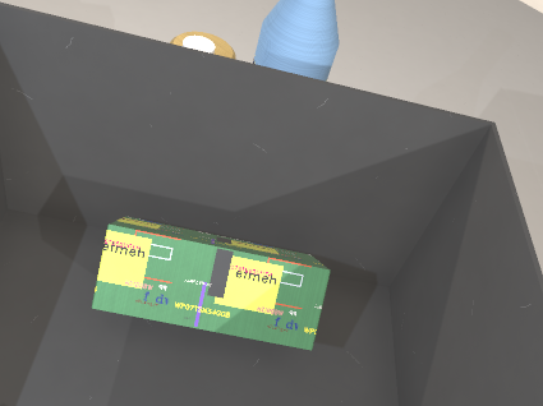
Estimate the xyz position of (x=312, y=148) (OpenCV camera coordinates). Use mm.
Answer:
(34, -45, 498)

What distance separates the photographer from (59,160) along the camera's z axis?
52.8 cm

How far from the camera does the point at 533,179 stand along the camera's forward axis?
203.4cm

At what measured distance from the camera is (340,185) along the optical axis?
525 mm

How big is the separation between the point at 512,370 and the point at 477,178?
167 millimetres

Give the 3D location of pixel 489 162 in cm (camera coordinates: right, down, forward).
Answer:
(16.7, -3.1, 45.6)

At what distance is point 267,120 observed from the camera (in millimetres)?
482

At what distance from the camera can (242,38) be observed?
223.8cm

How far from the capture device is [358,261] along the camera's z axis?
1.944 ft

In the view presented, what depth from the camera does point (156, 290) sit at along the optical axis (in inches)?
17.90

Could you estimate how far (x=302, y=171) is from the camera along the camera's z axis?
517 millimetres

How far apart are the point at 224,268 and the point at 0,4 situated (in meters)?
0.25

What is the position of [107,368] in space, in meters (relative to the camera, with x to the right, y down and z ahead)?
(-0.136, 0.137, 0.484)

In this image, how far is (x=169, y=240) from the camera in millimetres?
454
